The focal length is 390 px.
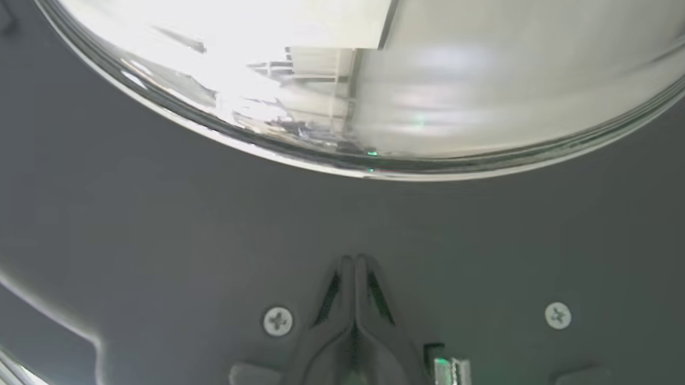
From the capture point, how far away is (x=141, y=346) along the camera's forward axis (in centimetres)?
10.2

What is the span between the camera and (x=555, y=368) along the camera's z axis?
4.14 inches

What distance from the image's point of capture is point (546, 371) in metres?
0.105

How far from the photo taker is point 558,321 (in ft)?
0.364

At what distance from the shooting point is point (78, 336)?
0.318 feet

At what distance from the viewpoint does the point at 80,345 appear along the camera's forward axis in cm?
9.6

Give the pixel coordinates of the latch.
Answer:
(451, 383)

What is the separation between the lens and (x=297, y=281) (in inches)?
4.64

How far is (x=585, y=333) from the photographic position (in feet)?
0.358
